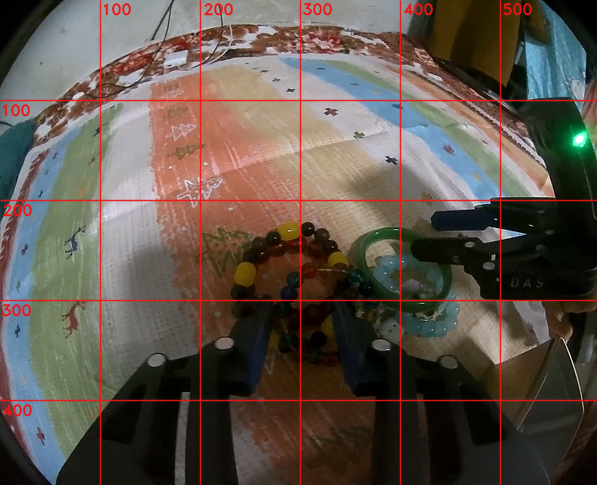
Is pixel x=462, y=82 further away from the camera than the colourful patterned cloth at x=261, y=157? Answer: yes
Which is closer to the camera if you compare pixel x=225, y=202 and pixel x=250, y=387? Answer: pixel x=250, y=387
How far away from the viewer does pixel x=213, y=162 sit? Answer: roughly 0.199m
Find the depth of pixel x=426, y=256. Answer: roughly 0.146m
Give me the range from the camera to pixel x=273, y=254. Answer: roughly 0.148m
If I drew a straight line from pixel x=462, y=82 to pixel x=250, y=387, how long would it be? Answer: roughly 1.242m
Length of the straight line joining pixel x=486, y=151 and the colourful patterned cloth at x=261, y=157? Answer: roughly 0.420m
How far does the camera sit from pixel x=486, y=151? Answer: roughly 0.308m
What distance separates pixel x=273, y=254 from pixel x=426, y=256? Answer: roughly 0.106m
